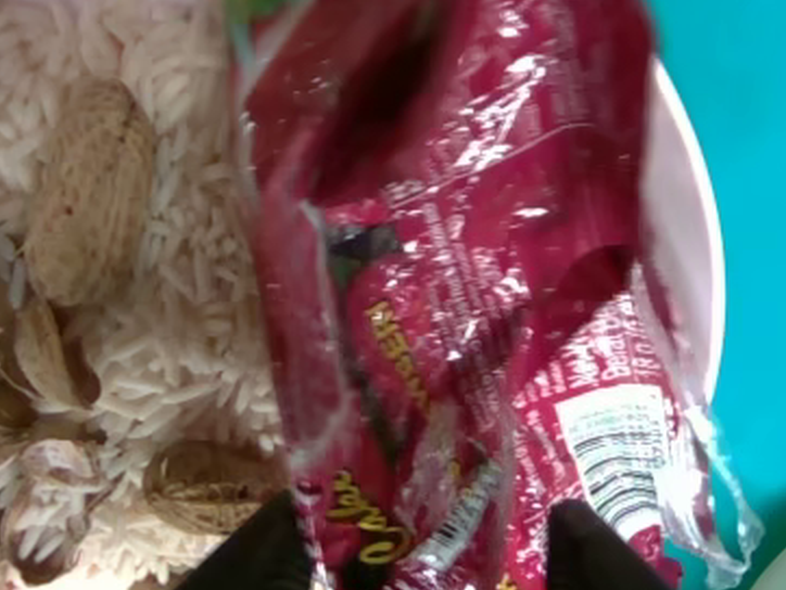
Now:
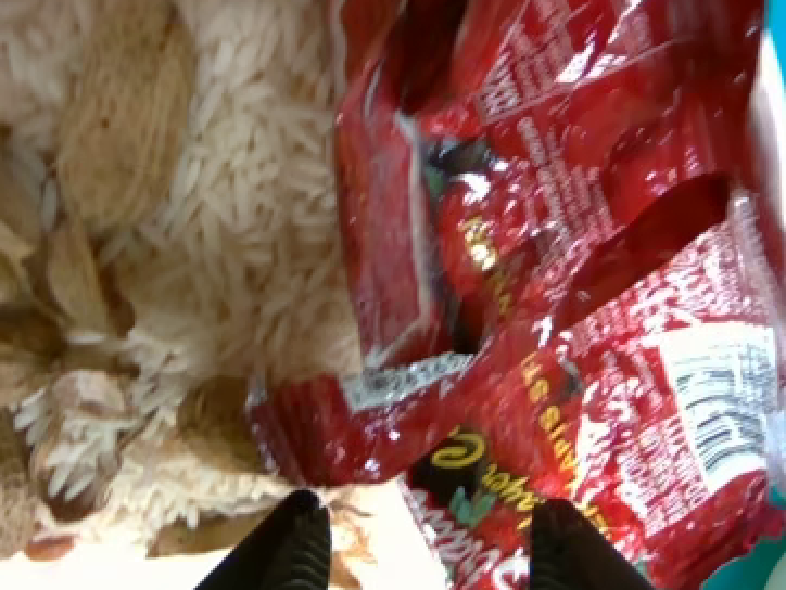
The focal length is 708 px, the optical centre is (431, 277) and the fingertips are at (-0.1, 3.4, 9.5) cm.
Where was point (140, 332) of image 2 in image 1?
[105, 402]
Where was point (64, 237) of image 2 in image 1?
[31, 315]
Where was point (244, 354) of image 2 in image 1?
[206, 418]
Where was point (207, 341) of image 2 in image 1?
[171, 407]
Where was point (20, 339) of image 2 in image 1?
out of view
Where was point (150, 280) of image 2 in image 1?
[115, 351]
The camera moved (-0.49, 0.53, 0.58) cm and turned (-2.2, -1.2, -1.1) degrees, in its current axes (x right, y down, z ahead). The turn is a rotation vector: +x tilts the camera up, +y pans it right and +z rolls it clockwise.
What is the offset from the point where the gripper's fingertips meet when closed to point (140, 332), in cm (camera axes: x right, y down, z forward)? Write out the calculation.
Same point in image 1: (105, 402)
Lens distortion: small
Without the rotation = (105, 402) rotated by (2.2, 1.2, 1.1) degrees = (123, 367)
Disparity in y = 367 − 332 = 35 px
Pixels from centre = 367 − 277 = 90 px
Depth = (focal length × move down − pixels from centre × move ahead) / disparity = (708 × 0.53 − 90 × 0.58) / 35 = (375.24 − 52.2) / 35 = 323.04 / 35 = 9.2 cm
Right of the camera = (x − centre x) × depth / focal length = (140 − 431) × 9.2 / 708 = -3.8 cm
Down from the camera = (y − centre y) × depth / focal length = (332 − 277) × 9.2 / 708 = 0.7 cm
Offset = (right, down, depth) − fingertips = (-3.8, 0.7, 9.2) − (-0.1, 3.4, 9.5) = (-3.7, -2.7, -0.3) cm
Would closing now pinch that exact spot? no
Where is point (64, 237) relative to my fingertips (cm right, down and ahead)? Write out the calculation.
Same point in image 1: (31, 315)
Lens distortion: small
Without the rotation = (31, 315) rotated by (2.2, 1.2, 1.1) degrees = (50, 280)
Disparity in y = 280 − 237 = 43 px
Pixels from centre = 280 − 277 = 3 px
Depth = (focal length × move down − pixels from centre × move ahead) / disparity = (708 × 0.53 − 3 × 0.58) / 43 = (375.24 − 1.74) / 43 = 373.5 / 43 = 8.7 cm
Right of the camera = (x − centre x) × depth / focal length = (64 − 431) × 8.7 / 708 = -4.5 cm
Down from the camera = (y − centre y) × depth / focal length = (237 − 277) × 8.7 / 708 = -0.5 cm
Offset = (right, down, depth) − fingertips = (-4.5, -0.5, 8.7) − (-0.1, 3.4, 9.5) = (-4.4, -3.9, -0.8) cm
Would closing now pinch that exact spot? no
